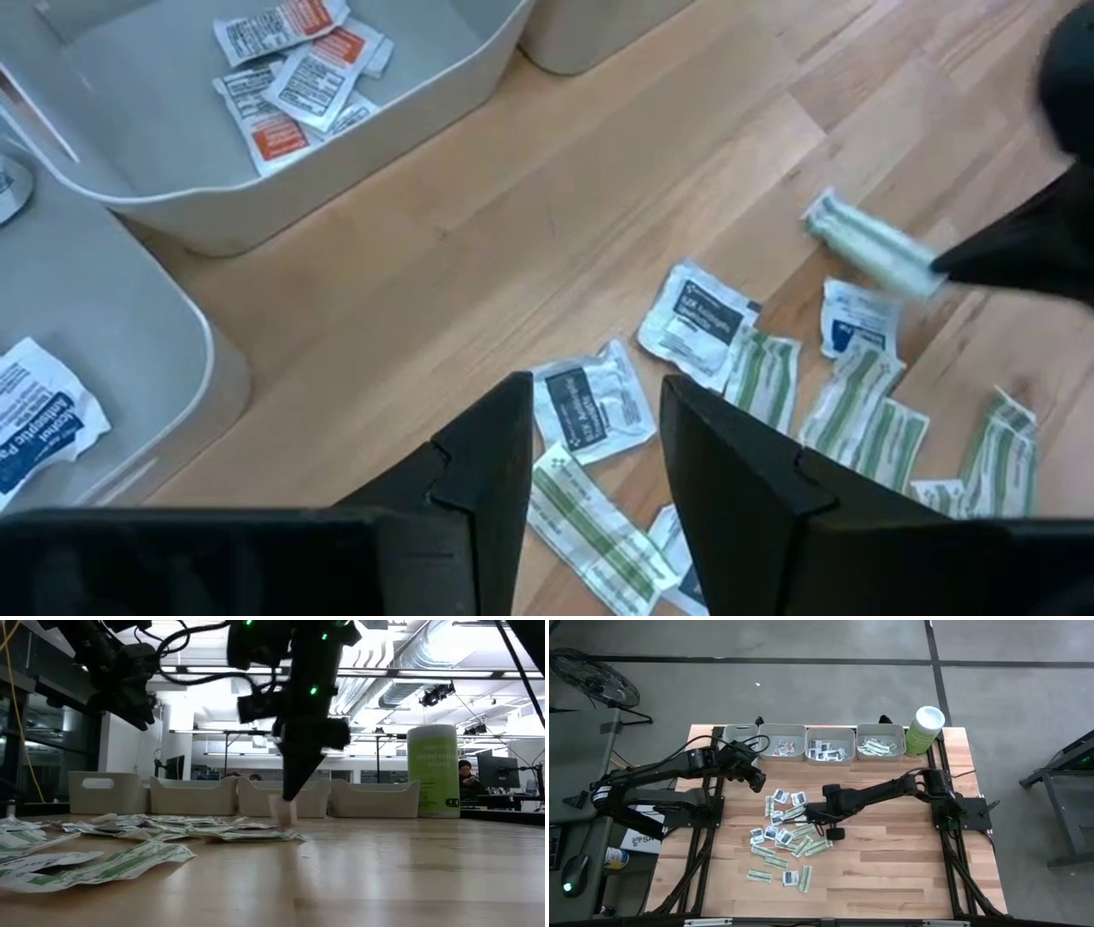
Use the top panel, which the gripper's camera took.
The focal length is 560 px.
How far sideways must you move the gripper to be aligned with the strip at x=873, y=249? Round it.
Close to 7 in right.
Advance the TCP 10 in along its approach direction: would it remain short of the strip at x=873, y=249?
no
